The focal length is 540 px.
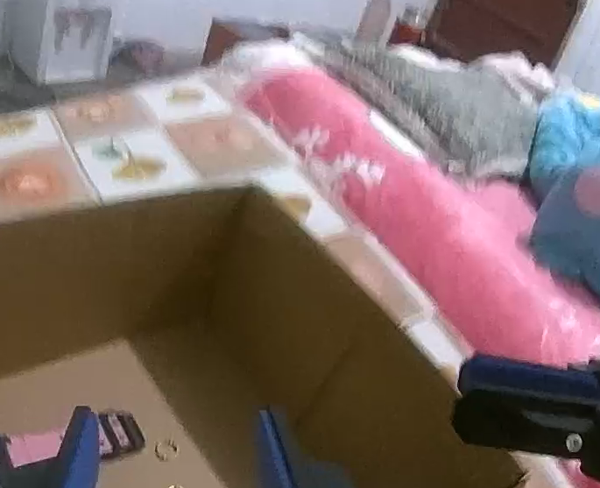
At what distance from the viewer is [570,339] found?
18.62 inches

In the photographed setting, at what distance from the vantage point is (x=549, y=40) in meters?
2.41

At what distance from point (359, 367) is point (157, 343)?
133 mm

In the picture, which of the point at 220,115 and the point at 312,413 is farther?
the point at 220,115

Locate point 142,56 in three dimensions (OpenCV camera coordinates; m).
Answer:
(-0.542, -0.690, 1.808)

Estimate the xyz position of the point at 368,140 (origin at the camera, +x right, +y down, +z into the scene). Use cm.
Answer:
(8.0, -11.6, 60.1)

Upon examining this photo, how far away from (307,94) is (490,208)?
0.26 metres

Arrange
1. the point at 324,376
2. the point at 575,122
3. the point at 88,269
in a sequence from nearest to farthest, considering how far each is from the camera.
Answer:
1. the point at 88,269
2. the point at 324,376
3. the point at 575,122

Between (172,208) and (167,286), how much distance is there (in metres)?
0.06

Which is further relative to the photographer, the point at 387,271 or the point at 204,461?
the point at 387,271

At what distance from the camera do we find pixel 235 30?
1.11 metres

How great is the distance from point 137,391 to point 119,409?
0.02 metres

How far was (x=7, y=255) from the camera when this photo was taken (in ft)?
0.71

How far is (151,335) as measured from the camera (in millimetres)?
328

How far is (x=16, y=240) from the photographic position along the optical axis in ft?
0.71

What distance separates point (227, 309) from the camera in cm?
34.2

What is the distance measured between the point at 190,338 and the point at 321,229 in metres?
0.17

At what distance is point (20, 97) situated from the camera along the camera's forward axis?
1.40 meters

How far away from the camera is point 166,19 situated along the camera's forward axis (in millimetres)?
1856

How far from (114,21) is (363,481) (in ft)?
5.36

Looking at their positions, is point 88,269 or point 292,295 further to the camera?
point 292,295

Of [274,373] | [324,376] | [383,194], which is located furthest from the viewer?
[383,194]

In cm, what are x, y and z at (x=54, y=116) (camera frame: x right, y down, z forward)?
(-23.5, -13.0, 48.0)
